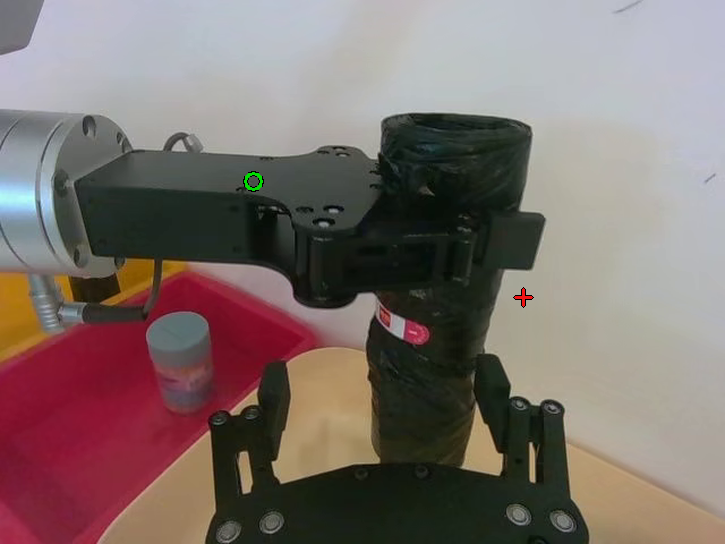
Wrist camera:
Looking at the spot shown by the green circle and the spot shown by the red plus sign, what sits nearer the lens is the spot shown by the green circle.
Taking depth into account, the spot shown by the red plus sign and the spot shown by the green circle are 8.7 in apart.
